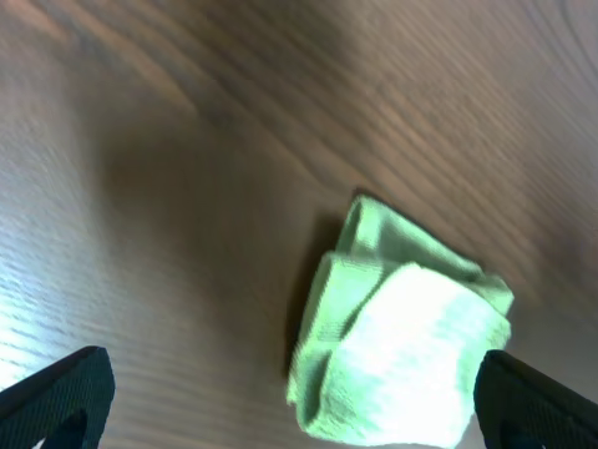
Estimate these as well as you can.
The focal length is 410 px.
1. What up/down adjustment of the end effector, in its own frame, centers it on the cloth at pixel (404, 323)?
down by 75 millimetres
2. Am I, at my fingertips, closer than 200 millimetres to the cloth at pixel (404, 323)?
yes
